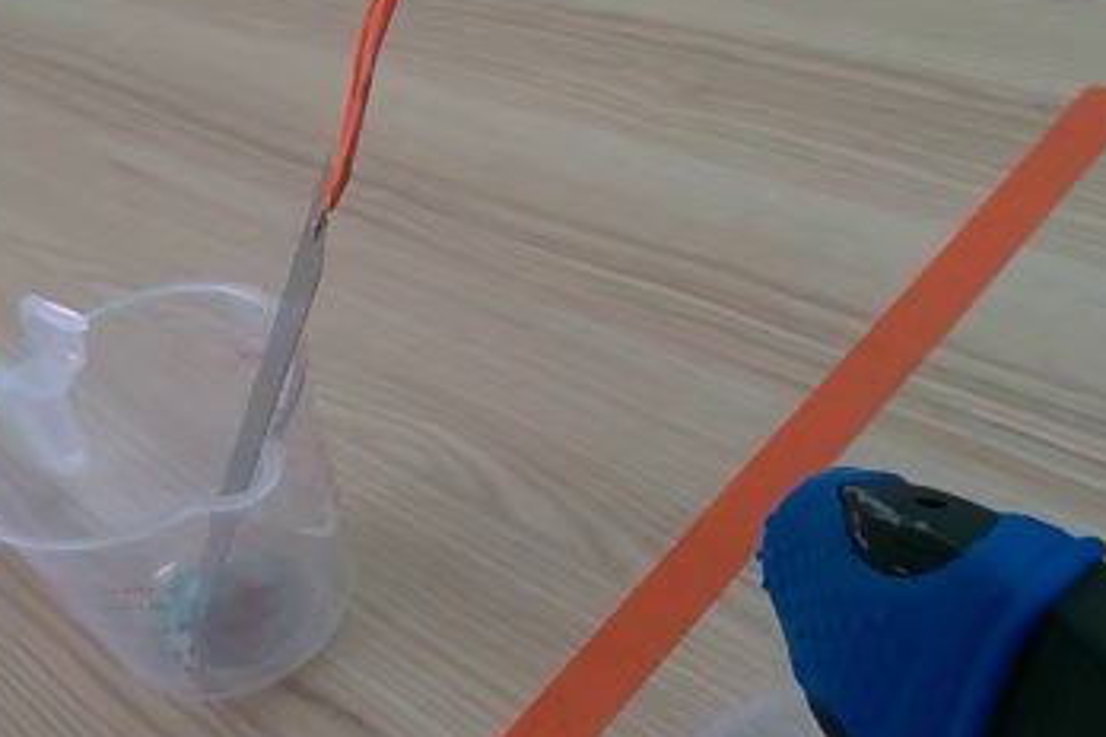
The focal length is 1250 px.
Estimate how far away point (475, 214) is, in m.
0.479
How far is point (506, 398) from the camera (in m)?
0.407
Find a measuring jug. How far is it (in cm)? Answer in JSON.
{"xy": [90, 462], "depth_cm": 35.7}
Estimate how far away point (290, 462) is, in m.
0.295
